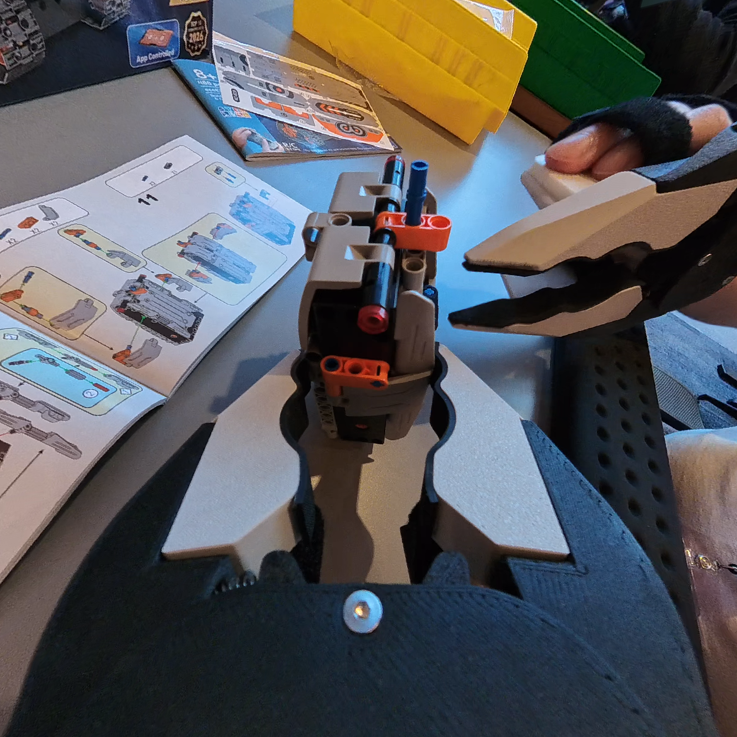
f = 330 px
Input: Next: point (558,562) or point (61,148), which is closer to the camera?
Output: The nearer one is point (558,562).
Input: Give the depth of point (97,411) relative to the camera.
Output: Estimated at 0.138 m.
Input: How far into the scene is point (610,387), counting from the camera?
Output: 0.262 m or so.
Input: Is point (605,189) farther from the camera than point (614,296), or is it the other way around?
Output: Point (614,296), by depth.
Input: Depth reading at point (282,349)?
Output: The camera is 0.201 m from point (282,349).
